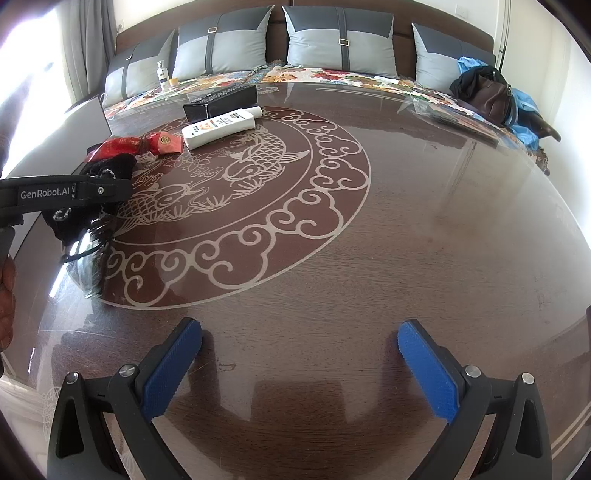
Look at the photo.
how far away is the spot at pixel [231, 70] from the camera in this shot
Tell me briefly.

The range from the camera to the spot at pixel [231, 70] is 92.3 centimeters.

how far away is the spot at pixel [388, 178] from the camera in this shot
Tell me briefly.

The range from the camera to the spot at pixel [388, 178] is 19.4 centimeters.

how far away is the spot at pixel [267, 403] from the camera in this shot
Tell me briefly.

The range from the camera to the spot at pixel [267, 403] is 8.8 centimeters.

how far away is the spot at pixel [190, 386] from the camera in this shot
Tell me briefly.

The range from the camera to the spot at pixel [190, 386] is 9.1 centimeters.

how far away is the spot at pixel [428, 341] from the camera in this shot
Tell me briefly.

The range from the camera to the spot at pixel [428, 341] is 7.9 centimeters.

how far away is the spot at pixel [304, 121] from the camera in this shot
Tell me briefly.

The range from the camera to the spot at pixel [304, 121] is 27.3 centimeters.

